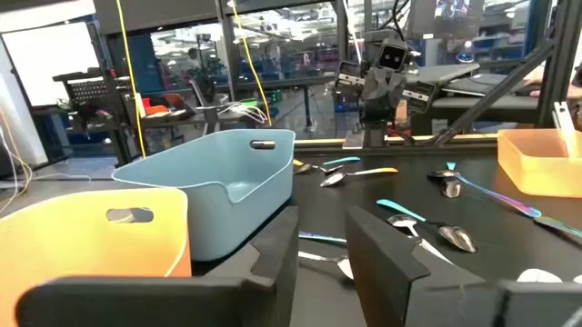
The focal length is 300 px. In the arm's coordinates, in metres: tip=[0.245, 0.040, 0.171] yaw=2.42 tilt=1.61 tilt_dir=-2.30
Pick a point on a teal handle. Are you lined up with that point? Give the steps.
Teal handle: at (385, 203)
Where the gripper would land if it went straight down: below the picture
Gap right in the picture ≈ 0.129 m
Gap up in the picture ≈ 0.351 m
Picture right, in the arm's axes = (cos(yaw), sin(yaw)) = (cos(2.42), sin(2.42)) = (-0.751, 0.661)
Picture up, in the arm's axes = (-sin(yaw), cos(yaw)) = (-0.661, -0.751)
Move = gap right × picture right + gap up × picture up = 0.129 × (-0.751, 0.661) + 0.351 × (-0.661, -0.751) = (-0.329, -0.178) m
Goal = tip + move = (0.245, 0.040) + (-0.329, -0.178) = (-0.084, -0.138) m
Distance to move = √((-0.329)² + (-0.178)²) = 0.374 m
Lined up (within 0.02 m)? 0.374 ≥ 0.02, so no
